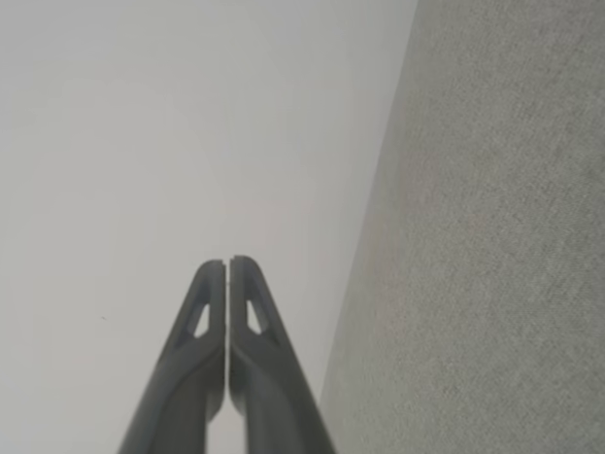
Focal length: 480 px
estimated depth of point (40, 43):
0.434 m
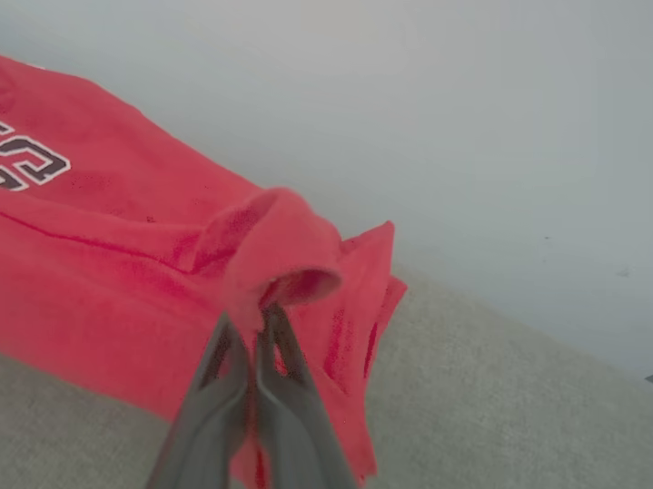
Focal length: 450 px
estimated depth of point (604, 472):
0.250 m
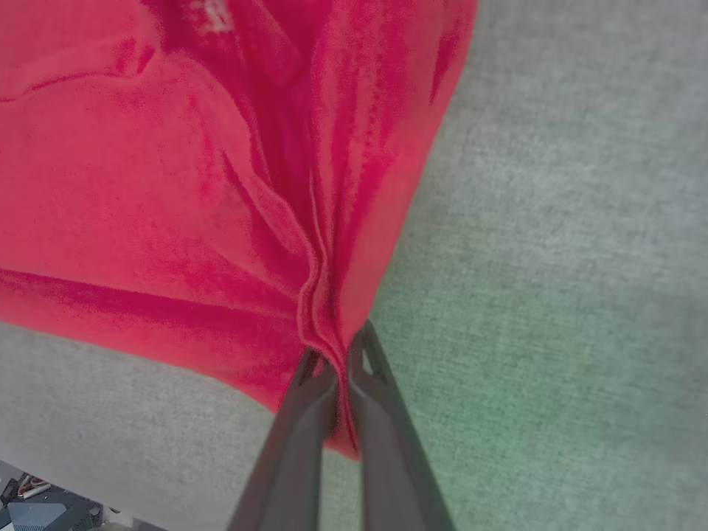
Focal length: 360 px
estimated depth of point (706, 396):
0.096 m
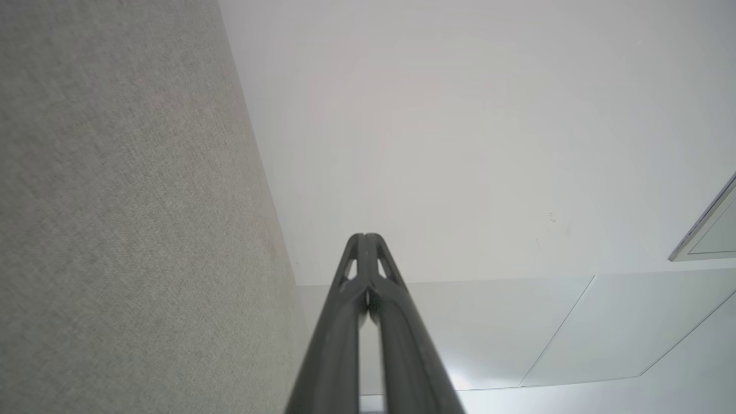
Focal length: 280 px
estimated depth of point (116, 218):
0.154 m
